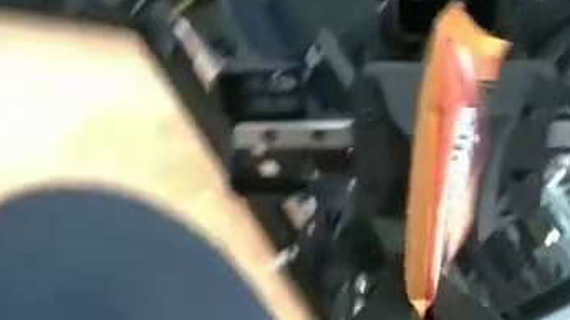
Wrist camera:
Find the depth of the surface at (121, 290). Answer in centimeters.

38.2 centimeters

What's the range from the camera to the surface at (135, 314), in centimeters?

37.9 centimeters

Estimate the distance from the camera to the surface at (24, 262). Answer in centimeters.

32.5 centimeters

